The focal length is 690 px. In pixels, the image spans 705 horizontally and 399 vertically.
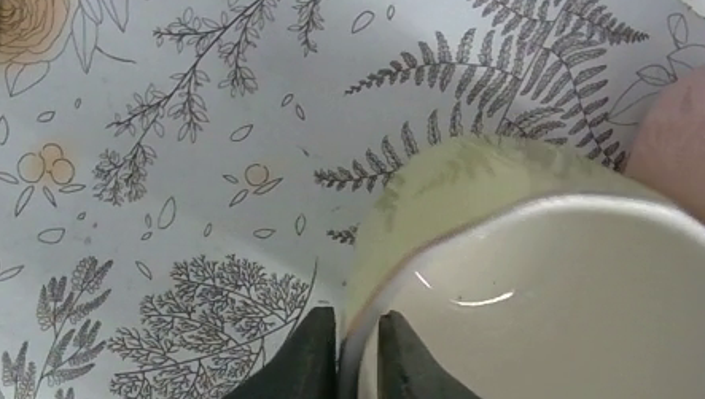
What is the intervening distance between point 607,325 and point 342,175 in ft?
0.324

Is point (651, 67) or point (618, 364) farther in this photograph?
point (651, 67)

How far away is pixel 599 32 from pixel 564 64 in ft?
0.048

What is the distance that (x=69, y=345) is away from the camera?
9.13 inches

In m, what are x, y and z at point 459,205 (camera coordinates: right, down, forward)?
(0.021, 0.001, 0.134)

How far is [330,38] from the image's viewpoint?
21.9 centimetres

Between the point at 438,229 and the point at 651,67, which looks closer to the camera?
the point at 438,229

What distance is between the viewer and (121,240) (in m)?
0.227

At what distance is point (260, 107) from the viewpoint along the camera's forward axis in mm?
221

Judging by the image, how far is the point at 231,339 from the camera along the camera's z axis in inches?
9.20

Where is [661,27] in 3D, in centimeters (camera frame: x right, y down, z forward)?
(9.9, -5.5, 22.2)

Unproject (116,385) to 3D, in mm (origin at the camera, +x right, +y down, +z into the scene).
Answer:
(-81, 64, 235)

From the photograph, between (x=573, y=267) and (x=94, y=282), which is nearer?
(x=573, y=267)

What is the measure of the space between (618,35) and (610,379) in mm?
117

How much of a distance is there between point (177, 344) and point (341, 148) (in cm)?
8.7

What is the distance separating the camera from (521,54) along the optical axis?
222 millimetres

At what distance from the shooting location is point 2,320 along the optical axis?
0.753 ft

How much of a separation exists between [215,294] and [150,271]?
0.023m

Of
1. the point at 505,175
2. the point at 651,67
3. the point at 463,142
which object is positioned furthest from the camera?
the point at 651,67

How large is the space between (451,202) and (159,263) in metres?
0.125

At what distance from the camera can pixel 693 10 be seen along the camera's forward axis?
0.726 ft

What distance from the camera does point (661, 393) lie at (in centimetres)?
14.7

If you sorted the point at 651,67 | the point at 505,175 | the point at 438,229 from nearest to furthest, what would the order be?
the point at 438,229 → the point at 505,175 → the point at 651,67
